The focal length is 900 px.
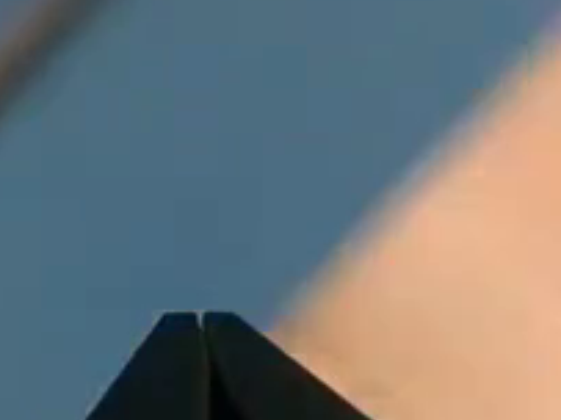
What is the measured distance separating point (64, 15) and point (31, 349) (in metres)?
0.054

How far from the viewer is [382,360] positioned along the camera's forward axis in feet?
0.485

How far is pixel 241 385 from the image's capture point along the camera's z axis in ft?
0.276

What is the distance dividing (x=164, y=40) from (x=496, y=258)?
0.063 meters

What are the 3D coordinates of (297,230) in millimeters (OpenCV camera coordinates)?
(2, 3, 145)

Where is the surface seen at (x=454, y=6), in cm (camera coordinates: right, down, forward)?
(2.7, -3.2, 14.7)

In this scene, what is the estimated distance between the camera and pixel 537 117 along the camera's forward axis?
0.492 ft

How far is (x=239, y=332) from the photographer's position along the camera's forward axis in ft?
0.328

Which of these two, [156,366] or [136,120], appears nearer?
[156,366]

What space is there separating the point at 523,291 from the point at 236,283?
0.046m

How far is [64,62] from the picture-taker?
0.140m

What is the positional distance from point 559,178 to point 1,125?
90 mm

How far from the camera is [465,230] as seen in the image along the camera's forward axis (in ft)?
0.489

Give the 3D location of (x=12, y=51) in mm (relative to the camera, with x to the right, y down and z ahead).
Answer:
(-44, -26, 139)

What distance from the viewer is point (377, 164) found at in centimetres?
14.6

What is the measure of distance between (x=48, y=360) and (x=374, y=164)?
61 mm

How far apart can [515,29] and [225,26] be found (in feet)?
0.150

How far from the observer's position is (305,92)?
144 mm

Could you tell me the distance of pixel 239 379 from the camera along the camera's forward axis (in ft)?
0.281
